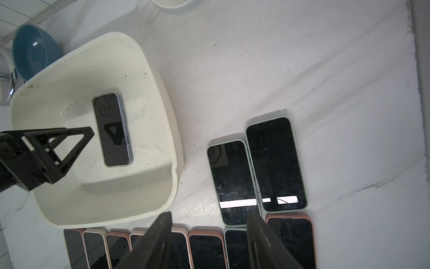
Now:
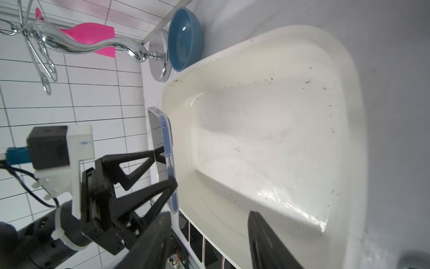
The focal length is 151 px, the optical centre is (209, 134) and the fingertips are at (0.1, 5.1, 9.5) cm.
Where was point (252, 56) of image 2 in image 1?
[100, 55]
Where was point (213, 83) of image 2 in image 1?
[80, 89]
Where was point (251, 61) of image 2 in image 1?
[104, 62]
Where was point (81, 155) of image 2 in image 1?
out of view
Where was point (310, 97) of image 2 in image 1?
[149, 82]
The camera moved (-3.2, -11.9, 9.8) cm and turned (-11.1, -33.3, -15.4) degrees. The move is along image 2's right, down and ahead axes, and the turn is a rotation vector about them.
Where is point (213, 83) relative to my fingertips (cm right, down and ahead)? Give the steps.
Match in image 1: (80, 89)
Lens distortion: small
Without the rotation = (80, 89) rotated by (11.1, 33.3, 15.4) degrees = (201, 52)
Parallax in y = 52 - 83 = -31 px
Pixels from centre = 52 - 134 = -82 px
Depth = (focal length * move down - pixels from centre * move ahead) / parallax = (151 * (-11.9) - (-82) * 9.8) / (-31) = (-1796.9 - (-803.6)) / (-31) = -993.3 / (-31) = 32.0 cm
Right of the camera: about 0.7 cm
Down from the camera: about -10.0 cm
From the fingertips = (right, down, depth) - fingertips = (0.7, -10.0, 32.0) - (0.1, 5.1, 9.5) = (0.6, -15.1, 22.5) cm
Is that point where the fingertips would close? no
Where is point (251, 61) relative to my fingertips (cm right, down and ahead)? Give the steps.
Match in image 1: (104, 62)
Lens distortion: small
Without the rotation = (104, 62) rotated by (11.1, 33.3, 15.4) degrees = (223, 24)
Parallax in y = 24 - 61 = -37 px
Pixels from centre = 24 - 134 = -110 px
Depth = (focal length * move down - pixels from centre * move ahead) / parallax = (151 * (-11.9) - (-110) * 9.8) / (-37) = (-1796.9 - (-1078)) / (-37) = -718.9 / (-37) = 19.4 cm
Right of the camera: about 5.4 cm
Down from the camera: about -8.8 cm
From the fingertips = (right, down, depth) - fingertips = (5.4, -8.8, 19.4) - (0.1, 5.1, 9.5) = (5.3, -13.9, 9.9) cm
Is that point where the fingertips would close? no
